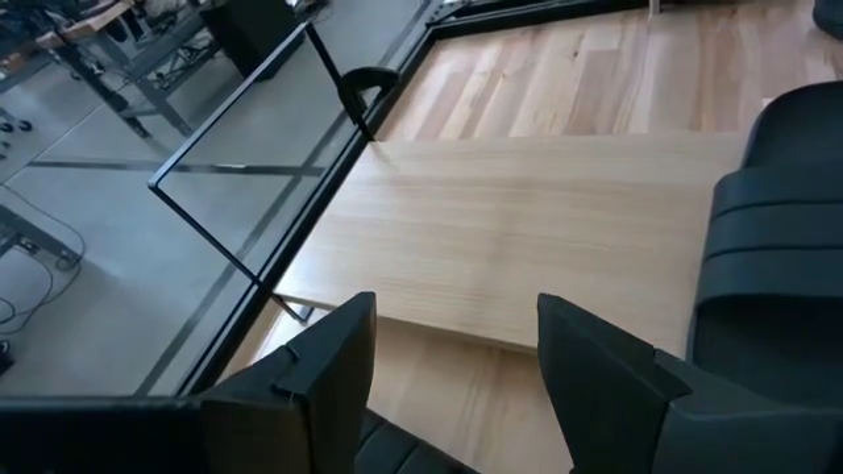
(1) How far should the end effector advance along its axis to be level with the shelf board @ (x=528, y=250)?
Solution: 192 mm
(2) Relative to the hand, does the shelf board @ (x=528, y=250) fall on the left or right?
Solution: right
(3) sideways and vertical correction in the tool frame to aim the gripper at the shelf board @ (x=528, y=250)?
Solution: right 65 mm, down 57 mm
